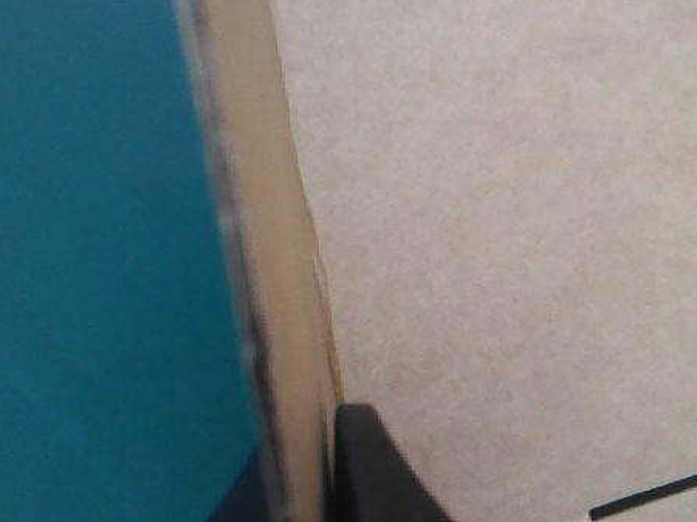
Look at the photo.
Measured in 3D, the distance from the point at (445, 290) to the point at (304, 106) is 7.1 cm.
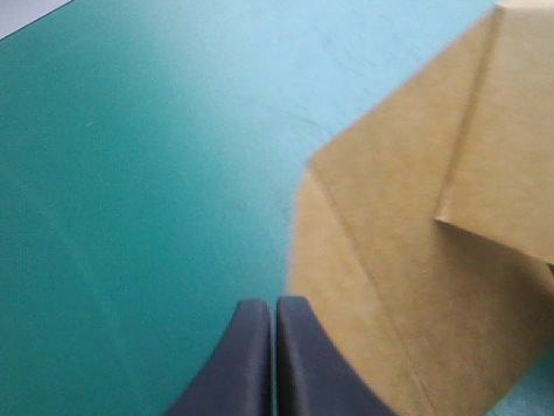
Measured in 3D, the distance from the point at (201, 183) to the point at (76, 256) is 11.0 cm.
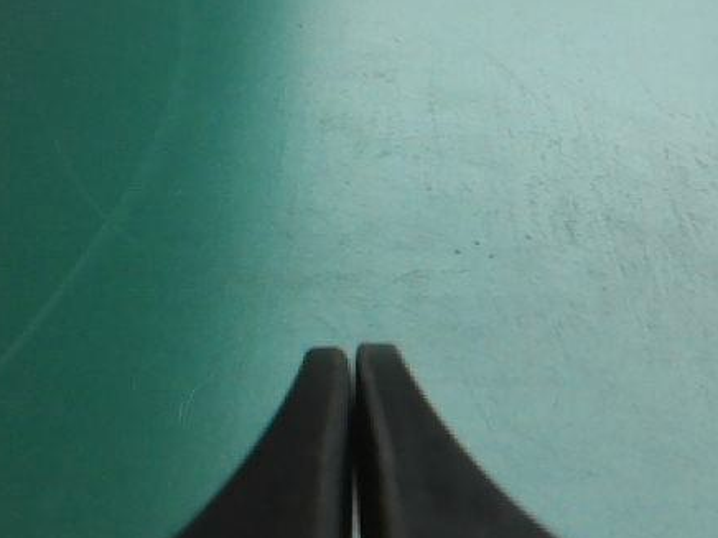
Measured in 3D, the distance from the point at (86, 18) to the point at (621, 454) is 37.3 cm.
